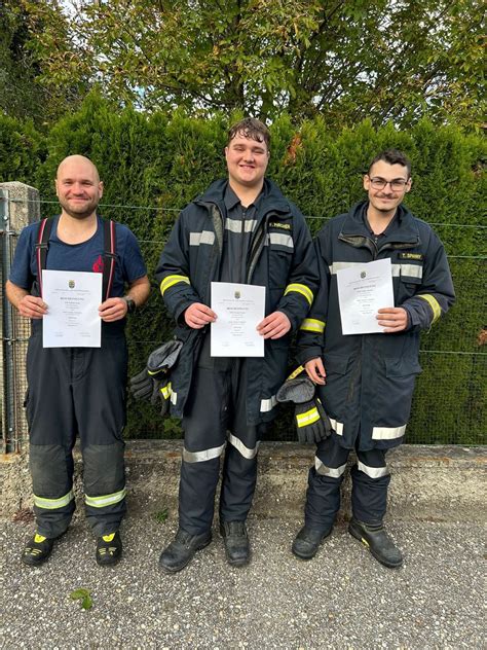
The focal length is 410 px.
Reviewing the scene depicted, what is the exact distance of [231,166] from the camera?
2.33m

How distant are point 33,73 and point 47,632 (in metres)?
11.8

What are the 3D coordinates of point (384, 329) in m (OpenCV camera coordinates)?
(0.79, 0.03, 2.32)

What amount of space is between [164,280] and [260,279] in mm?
553

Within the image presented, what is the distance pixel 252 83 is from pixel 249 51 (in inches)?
15.1

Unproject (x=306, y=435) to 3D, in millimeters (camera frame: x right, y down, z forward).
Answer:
(382, 668, 2506)

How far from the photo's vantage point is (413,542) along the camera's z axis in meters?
2.86

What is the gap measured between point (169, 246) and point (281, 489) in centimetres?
194

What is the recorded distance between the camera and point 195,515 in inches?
99.9

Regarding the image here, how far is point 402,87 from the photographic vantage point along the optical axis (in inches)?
237

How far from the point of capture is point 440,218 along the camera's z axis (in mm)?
3334

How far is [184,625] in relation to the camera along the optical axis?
2148mm

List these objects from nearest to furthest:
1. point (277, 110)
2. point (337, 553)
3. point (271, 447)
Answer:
point (337, 553) < point (271, 447) < point (277, 110)

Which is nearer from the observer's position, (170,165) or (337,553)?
(337,553)

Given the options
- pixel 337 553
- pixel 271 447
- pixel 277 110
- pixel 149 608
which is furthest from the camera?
pixel 277 110

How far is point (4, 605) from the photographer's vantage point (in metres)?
2.23

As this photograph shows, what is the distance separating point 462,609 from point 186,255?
256 centimetres

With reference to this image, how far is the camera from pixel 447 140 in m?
3.29

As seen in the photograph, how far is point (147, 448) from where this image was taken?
3127mm

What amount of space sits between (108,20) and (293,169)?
13.5 ft

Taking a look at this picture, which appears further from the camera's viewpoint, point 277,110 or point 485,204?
point 277,110

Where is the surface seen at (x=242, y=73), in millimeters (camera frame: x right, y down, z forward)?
(-6, -3105, 5121)
